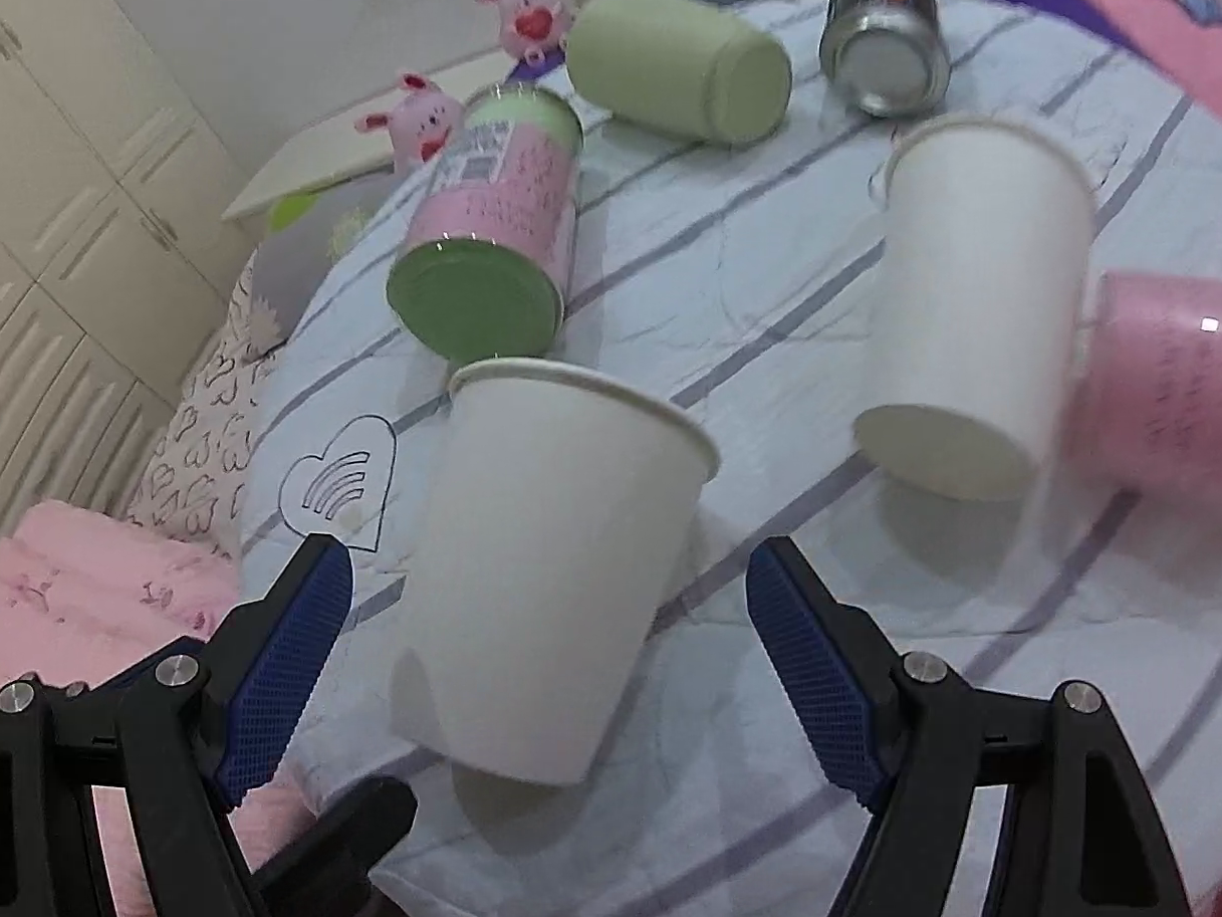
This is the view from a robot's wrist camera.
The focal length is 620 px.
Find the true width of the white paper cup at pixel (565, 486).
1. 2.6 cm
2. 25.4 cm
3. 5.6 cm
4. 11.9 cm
3

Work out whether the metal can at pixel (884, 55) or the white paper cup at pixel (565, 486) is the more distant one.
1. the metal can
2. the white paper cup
1

